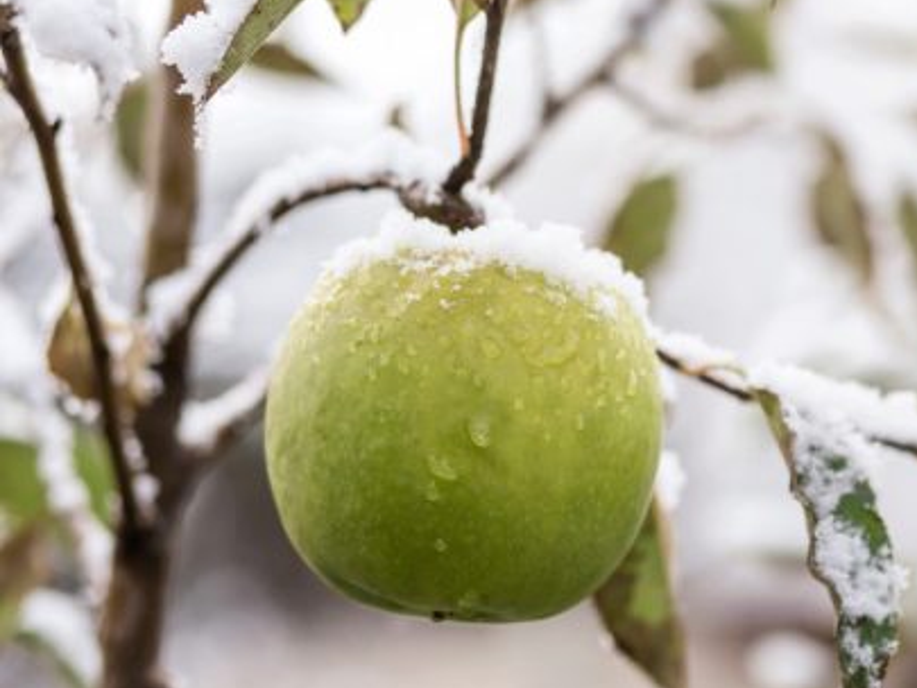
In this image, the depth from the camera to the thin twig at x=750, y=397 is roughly 19.2 inches.
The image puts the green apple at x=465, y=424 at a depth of 18.0 inches.
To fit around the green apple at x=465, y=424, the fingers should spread 3.0 inches.
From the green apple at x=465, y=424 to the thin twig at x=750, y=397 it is 2.4 inches.
